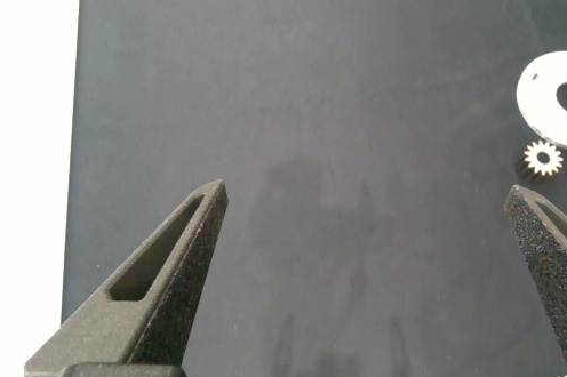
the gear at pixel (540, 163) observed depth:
40 cm
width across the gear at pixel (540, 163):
5 cm
